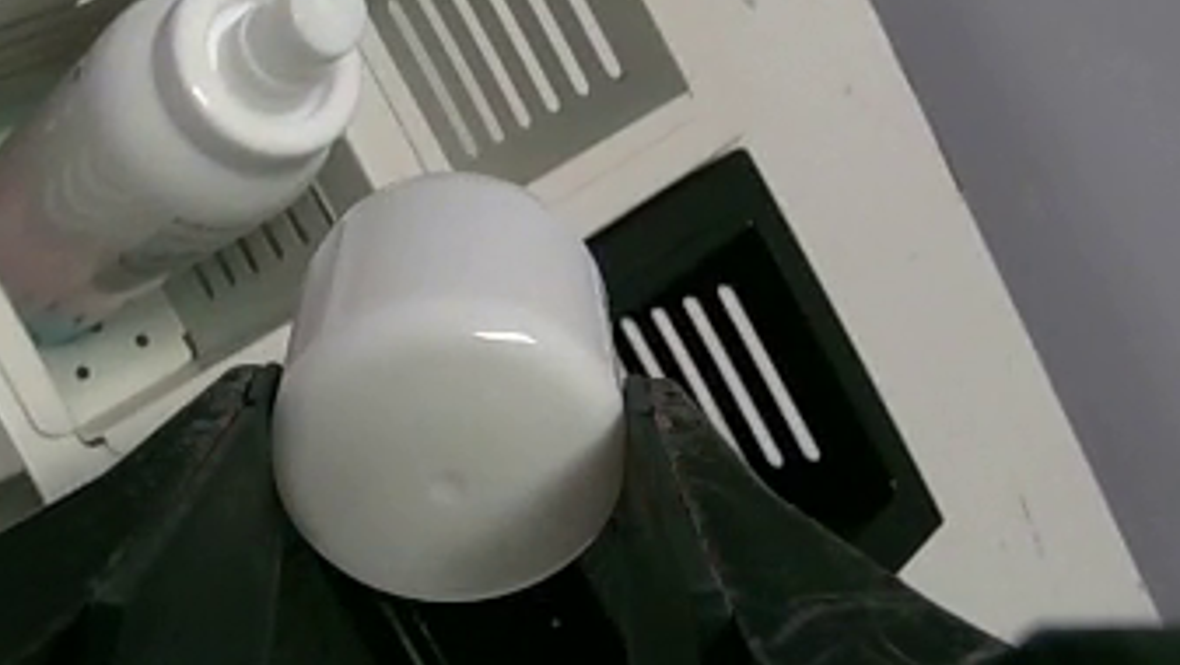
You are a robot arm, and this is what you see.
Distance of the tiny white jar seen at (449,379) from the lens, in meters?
0.130 meters
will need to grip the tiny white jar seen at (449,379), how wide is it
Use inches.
1.3 inches
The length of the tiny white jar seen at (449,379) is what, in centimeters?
4.6 centimeters
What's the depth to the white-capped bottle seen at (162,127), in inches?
8.8 inches
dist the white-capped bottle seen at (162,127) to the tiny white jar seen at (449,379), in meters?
0.111 meters
